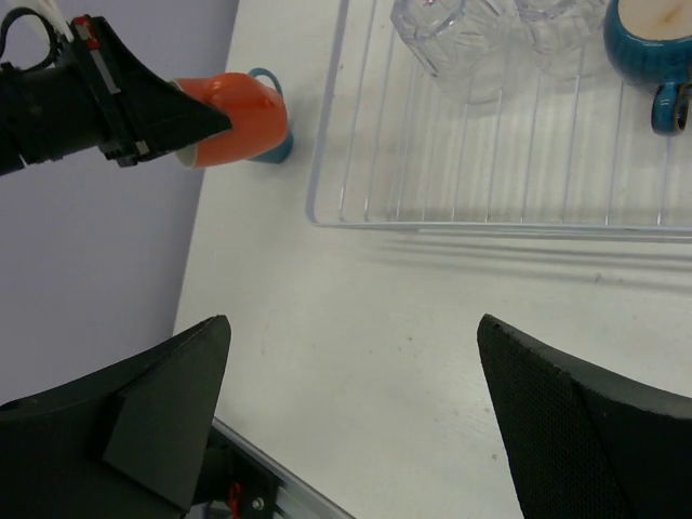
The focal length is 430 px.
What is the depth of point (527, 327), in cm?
33.3
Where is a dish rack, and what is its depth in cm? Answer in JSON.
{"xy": [560, 157], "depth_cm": 33.5}
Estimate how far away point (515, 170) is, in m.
0.36
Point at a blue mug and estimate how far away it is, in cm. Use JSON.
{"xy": [656, 65], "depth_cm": 23.7}
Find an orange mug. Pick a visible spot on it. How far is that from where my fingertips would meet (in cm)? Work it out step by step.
Where the fingertips would meet: at (350, 317), depth ~ 14.9 cm
Orange mug: at (257, 135), depth ~ 39.7 cm
Forward = object depth - fingertip depth = 39.7 - 14.9 = 24.8 cm
Right of the fingertips ~ -8.9 cm
Down from the fingertips ~ -14.0 cm
Distance = sqrt(forward**2 + right**2 + down**2) = sqrt(24.8**2 + (-8.9)**2 + (-14.0)**2) = 29.8 cm
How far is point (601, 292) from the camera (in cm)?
30.2
